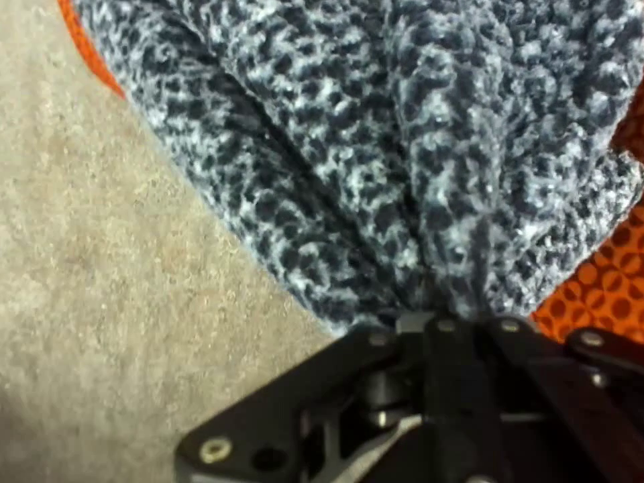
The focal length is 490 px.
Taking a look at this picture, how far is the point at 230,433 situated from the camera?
0.091 m

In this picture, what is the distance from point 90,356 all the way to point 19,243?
45.5 centimetres

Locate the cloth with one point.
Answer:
(354, 135)

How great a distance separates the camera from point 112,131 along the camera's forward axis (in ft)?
3.863

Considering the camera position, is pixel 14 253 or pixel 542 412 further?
pixel 14 253

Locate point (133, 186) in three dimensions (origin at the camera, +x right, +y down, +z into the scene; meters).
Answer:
(-0.467, -0.138, 1.265)

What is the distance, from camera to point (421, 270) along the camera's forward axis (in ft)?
0.522

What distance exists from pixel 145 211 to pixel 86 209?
5.68 inches

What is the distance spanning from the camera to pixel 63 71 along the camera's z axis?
1095mm

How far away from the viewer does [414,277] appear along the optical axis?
0.160 m

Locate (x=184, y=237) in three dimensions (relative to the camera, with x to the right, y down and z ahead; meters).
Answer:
(-0.369, -0.010, 1.361)

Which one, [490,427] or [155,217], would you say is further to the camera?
[155,217]

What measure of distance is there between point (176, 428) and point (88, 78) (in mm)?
1310

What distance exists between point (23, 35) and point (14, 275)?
2.267 ft

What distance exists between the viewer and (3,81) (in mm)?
1110

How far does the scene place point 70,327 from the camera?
1.559m

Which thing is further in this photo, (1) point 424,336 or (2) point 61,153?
(2) point 61,153

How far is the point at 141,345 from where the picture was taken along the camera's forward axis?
1.605 m
